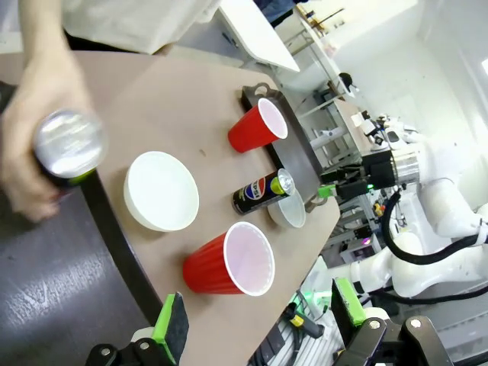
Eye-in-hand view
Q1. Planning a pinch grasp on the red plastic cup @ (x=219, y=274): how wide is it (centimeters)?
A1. About 11.9cm

